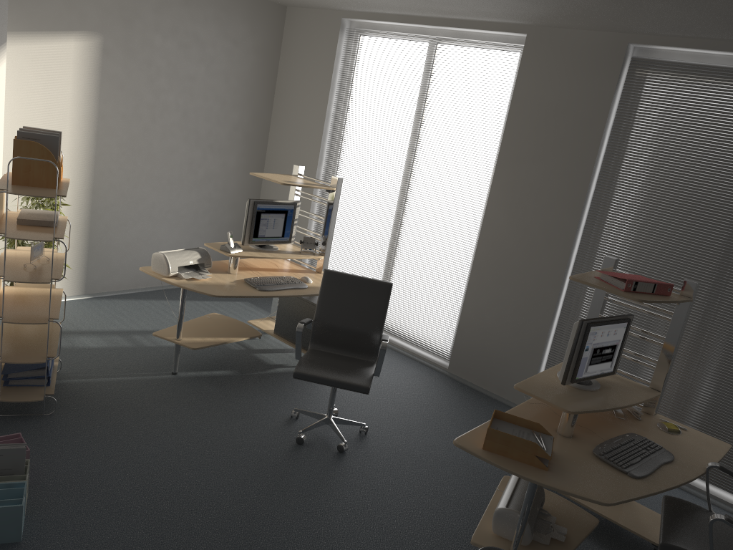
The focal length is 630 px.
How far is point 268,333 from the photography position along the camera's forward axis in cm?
552

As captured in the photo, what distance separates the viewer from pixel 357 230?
6328 mm

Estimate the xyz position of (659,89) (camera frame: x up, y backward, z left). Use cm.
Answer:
(130, -445, -206)

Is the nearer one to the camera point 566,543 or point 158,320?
point 566,543

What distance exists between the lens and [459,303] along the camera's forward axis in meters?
5.65

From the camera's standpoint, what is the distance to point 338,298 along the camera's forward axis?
4.35m

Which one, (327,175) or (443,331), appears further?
(327,175)

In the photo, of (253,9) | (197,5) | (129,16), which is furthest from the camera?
(253,9)

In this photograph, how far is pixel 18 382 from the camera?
154 inches

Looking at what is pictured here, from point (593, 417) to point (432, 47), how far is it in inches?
143

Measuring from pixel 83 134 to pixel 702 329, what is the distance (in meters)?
5.10

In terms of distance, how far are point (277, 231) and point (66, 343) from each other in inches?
72.5

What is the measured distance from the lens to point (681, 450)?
3393 mm

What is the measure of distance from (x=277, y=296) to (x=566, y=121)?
255cm

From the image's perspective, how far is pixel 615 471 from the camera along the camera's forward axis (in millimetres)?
3030

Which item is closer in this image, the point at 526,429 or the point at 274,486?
the point at 526,429

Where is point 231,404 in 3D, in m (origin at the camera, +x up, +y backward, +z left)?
(-0.91, -4.47, 0.95)

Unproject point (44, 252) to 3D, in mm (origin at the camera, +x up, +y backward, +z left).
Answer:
(141, -3968, 2016)

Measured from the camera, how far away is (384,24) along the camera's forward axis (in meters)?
6.01

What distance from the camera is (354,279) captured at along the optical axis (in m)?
4.35

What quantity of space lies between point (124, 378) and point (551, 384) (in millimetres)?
2946

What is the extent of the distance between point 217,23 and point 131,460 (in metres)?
4.23

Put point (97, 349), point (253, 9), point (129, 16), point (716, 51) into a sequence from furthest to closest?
point (253, 9) > point (129, 16) > point (97, 349) > point (716, 51)
